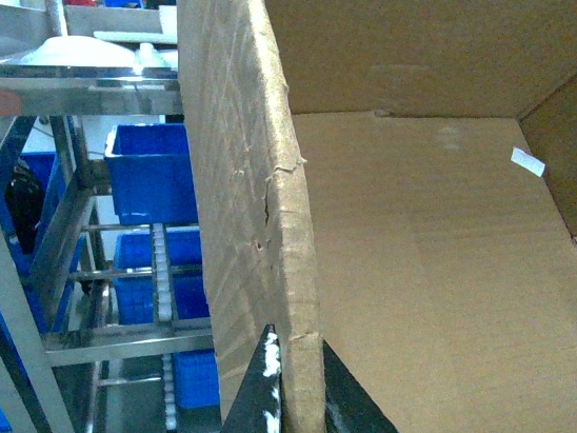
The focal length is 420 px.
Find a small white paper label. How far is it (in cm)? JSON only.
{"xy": [525, 160], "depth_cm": 36.1}
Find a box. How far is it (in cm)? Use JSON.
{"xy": [445, 269], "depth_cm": 30.1}
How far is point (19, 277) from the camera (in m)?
0.515
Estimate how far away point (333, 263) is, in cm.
28.5
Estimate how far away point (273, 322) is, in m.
0.088
